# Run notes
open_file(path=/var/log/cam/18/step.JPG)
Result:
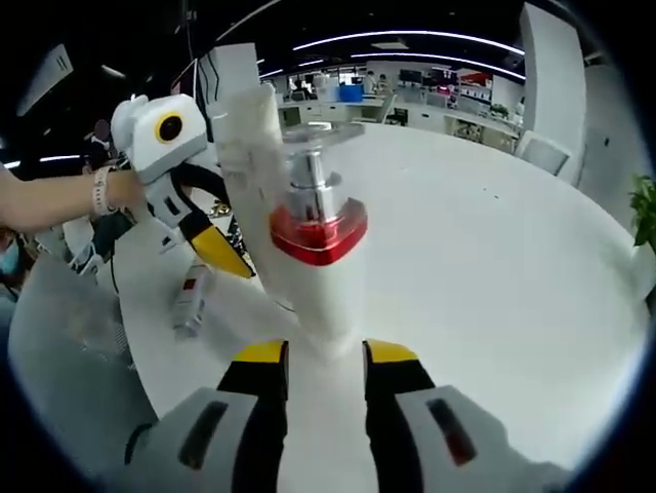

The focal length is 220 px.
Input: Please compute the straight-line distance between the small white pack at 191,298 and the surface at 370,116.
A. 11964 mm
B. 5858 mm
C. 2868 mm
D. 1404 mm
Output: C. 2868 mm
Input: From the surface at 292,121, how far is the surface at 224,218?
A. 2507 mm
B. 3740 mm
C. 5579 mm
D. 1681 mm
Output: B. 3740 mm
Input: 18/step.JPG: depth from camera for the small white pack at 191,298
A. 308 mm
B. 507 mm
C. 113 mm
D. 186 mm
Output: D. 186 mm
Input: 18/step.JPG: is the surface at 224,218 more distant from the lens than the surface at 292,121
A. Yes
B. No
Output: B. No
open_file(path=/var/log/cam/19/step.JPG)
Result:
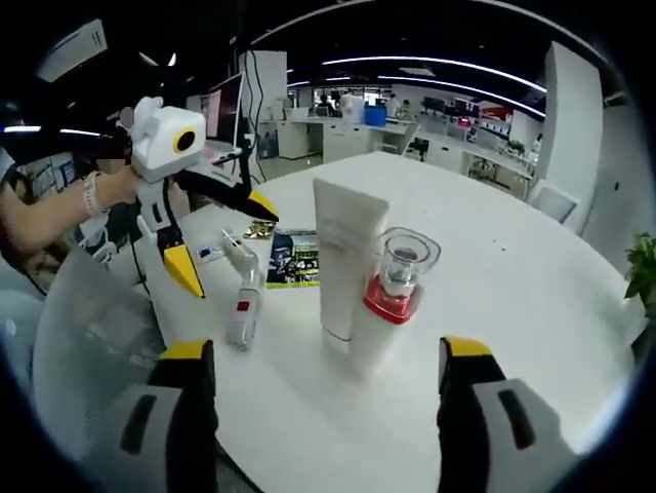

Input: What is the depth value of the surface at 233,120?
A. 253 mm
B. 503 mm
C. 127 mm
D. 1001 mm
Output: B. 503 mm
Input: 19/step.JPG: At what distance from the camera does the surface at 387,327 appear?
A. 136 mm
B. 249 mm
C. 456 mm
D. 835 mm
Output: A. 136 mm
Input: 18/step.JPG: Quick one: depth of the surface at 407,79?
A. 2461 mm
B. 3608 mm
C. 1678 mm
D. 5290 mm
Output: B. 3608 mm
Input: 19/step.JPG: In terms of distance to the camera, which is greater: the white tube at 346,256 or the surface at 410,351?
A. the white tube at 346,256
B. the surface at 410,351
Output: B. the surface at 410,351
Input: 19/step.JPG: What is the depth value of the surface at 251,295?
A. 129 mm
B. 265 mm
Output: B. 265 mm
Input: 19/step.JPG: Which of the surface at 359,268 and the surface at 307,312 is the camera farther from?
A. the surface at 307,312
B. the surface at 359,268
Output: A. the surface at 307,312
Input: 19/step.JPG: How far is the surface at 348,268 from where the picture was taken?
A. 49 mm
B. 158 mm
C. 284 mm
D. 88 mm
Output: B. 158 mm
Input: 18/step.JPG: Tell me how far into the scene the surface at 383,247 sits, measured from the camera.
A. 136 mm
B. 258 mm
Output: B. 258 mm
